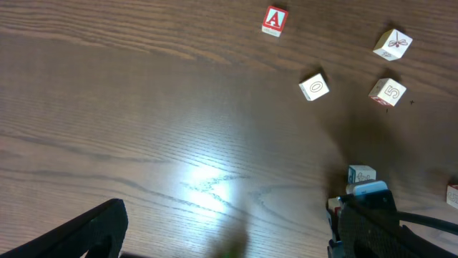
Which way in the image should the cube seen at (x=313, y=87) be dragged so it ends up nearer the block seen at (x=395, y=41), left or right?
right

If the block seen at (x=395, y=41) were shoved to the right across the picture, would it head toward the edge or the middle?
the edge

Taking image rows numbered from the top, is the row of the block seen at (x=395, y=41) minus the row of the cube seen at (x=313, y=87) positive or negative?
negative

